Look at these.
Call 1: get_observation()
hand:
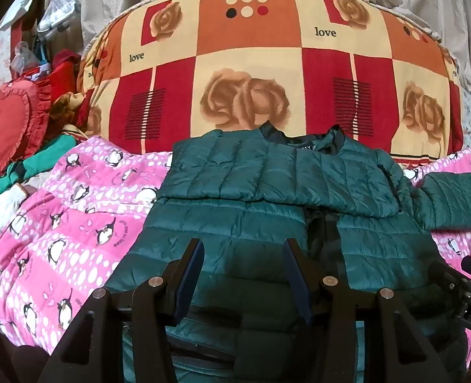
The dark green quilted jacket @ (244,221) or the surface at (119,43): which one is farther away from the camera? The surface at (119,43)
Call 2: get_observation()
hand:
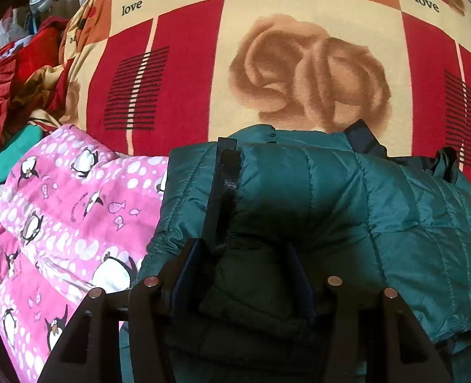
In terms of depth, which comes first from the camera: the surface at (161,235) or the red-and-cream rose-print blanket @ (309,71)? The surface at (161,235)
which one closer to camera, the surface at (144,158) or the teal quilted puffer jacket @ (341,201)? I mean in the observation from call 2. The teal quilted puffer jacket @ (341,201)
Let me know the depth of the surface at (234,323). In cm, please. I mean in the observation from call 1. ~15 cm
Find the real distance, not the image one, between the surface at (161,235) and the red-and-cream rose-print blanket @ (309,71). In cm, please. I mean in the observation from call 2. ~22 cm
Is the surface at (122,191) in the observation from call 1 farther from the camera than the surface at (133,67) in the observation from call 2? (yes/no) Yes
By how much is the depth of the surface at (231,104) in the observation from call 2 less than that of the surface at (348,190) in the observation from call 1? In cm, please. 6 cm
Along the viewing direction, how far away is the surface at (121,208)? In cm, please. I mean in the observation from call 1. ~29 cm
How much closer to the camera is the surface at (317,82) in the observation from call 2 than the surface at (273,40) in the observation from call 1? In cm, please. 17 cm
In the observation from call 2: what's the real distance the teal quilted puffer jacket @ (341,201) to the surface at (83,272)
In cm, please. ~20 cm
